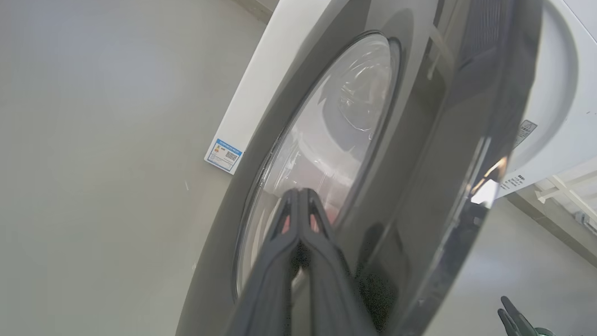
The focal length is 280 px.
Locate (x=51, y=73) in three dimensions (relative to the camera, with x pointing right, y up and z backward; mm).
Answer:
(-704, 272, -764)

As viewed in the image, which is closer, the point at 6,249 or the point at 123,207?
the point at 6,249

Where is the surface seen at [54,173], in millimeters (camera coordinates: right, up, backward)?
(-576, -14, -636)

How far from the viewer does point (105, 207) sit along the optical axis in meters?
0.654

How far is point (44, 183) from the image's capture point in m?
0.614

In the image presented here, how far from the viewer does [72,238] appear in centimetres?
58.8

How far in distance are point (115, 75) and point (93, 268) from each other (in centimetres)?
60.6

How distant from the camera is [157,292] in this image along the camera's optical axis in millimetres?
617

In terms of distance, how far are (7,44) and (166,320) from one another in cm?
88.1

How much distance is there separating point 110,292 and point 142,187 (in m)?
0.266

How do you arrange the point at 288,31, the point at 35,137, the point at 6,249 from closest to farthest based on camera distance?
the point at 288,31, the point at 6,249, the point at 35,137

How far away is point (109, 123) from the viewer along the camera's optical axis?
0.778m

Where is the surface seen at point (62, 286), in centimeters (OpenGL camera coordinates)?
(-47.4, -23.8, -53.5)

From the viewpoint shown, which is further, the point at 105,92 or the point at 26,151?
the point at 105,92

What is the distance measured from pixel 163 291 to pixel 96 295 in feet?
0.432

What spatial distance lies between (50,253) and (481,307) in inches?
60.19

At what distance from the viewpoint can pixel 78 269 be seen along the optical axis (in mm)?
563

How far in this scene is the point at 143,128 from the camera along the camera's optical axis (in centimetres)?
82.4

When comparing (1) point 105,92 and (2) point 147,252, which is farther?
(1) point 105,92

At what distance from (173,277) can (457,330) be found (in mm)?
1087

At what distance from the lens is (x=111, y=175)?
706 mm

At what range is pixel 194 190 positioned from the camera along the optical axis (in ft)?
2.639

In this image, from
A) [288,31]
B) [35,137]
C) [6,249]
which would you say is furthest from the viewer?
[35,137]
